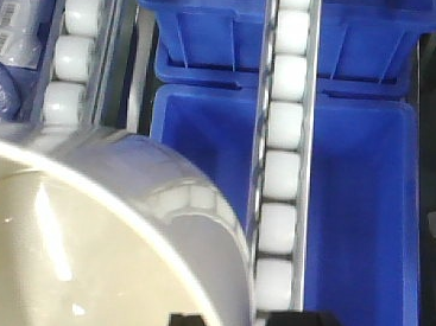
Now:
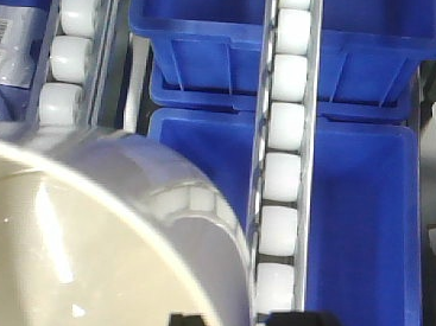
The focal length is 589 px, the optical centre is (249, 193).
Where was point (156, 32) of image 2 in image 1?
[162, 5]
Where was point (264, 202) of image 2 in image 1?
[267, 148]
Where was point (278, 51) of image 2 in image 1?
[281, 8]
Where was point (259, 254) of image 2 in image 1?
[263, 196]
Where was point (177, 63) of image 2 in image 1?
[182, 38]
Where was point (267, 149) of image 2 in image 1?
[271, 100]
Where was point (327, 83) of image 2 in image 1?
[327, 58]
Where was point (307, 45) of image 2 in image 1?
[308, 2]
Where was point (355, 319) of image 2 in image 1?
[355, 292]
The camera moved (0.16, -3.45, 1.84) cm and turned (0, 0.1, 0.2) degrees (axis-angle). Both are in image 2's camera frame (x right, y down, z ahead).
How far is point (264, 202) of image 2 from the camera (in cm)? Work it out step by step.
Same point in image 1: (267, 148)
Lens distortion: small
Corrected for the turn = (267, 148) rotated by (0, -0.1, -0.2) degrees = (266, 148)
Shift in y = 148 − 202 = -54 px
Pixels from centre = 148 − 193 = -45 px
Depth = (focal length × move down − pixels from centre × move ahead) ÷ shift = (589 × (-3.45) − (-45) × 1.84) ÷ (-54) = (-2032.05 − (-82.8)) ÷ (-54) = -1949.25 ÷ (-54) = 36.1 cm
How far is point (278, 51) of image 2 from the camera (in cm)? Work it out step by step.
Same point in image 1: (281, 8)
Lens distortion: small
Corrected for the turn = (281, 8) rotated by (0, -0.1, -0.2) degrees = (279, 8)
Shift in y = 8 − 51 = -43 px
Pixels from centre = 8 − 193 = -185 px
Depth = (focal length × move down − pixels from centre × move ahead) ÷ shift = (589 × (-3.45) − (-185) × 1.84) ÷ (-43) = (-2032.05 − (-340.4)) ÷ (-43) = -1691.65 ÷ (-43) = 39.3 cm
